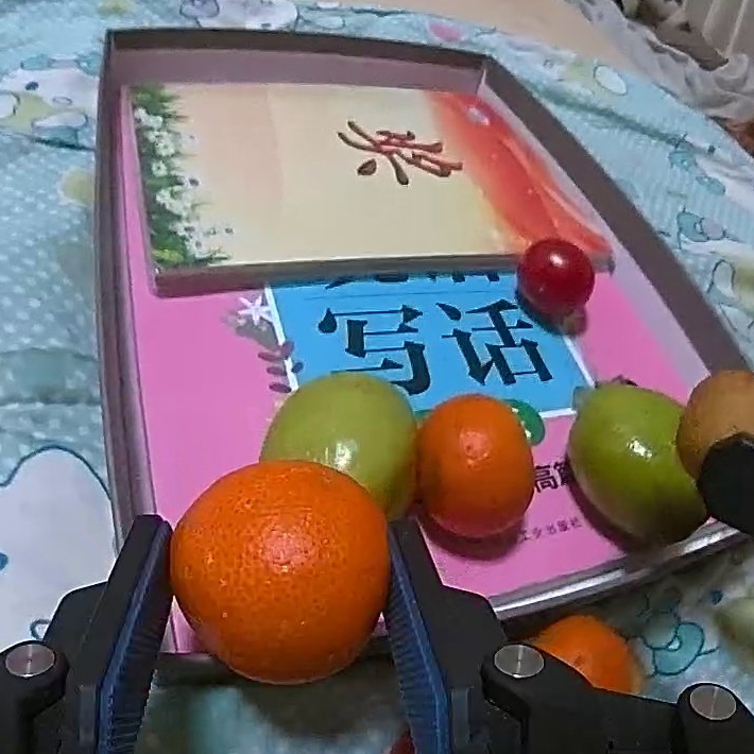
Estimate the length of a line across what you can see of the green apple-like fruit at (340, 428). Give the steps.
Real size ≈ 3.6 cm
Edge pixels: (284, 402), (418, 464)
Size in the image = √((418 − 284)² + (464 − 402)²) = 148 px
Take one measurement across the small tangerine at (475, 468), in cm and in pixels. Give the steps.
Real size ≈ 3.9 cm
Edge pixels: (475, 395), (475, 541)
Size in the image = 541 − 395 = 146 px
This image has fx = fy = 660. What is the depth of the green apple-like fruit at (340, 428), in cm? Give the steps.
Depth = focal length × real size ÷ size in the image = 660 × 3.6 ÷ 148 = 16.1 cm
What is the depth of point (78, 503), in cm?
17.0
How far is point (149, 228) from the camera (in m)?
0.23
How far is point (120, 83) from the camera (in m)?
0.30
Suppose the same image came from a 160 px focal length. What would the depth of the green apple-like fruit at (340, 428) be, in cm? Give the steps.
Depth = focal length × real size ÷ size in the image = 160 × 3.6 ÷ 148 = 3.9 cm
